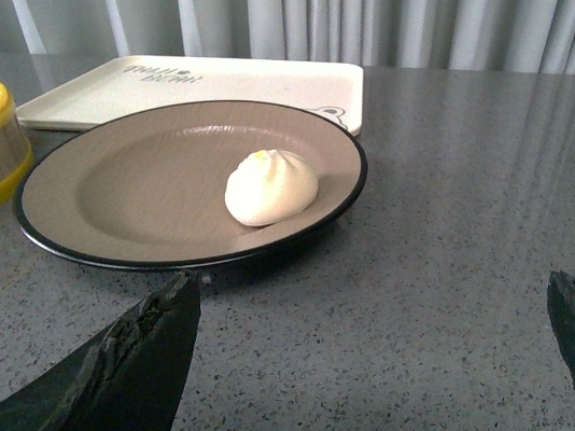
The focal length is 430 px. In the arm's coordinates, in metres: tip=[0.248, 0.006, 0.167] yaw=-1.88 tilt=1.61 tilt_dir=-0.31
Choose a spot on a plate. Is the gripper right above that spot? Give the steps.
Plate: at (127, 197)
Going straight down, the gripper lands: below the picture
Gap right in the picture ≈ -0.152 m
Gap up in the picture ≈ 0.183 m
Picture right, in the arm's axes = (cos(yaw), sin(yaw)) = (cos(-1.88), sin(-1.88)) = (-0.304, -0.953)
Picture up, in the arm's axes = (-sin(yaw), cos(yaw)) = (0.953, -0.304)
Move = gap right * picture right + gap up * picture up = -0.152 * (-0.304, -0.953) + 0.183 * (0.953, -0.304) = (0.221, 0.089) m
Goal = tip + move = (0.248, 0.006) + (0.221, 0.089) = (0.469, 0.095) m
Distance to move = sqrt(0.221^2 + 0.089^2) = 0.238 m
Lined up (within 0.02 m)? 0.238 >= 0.02, so no
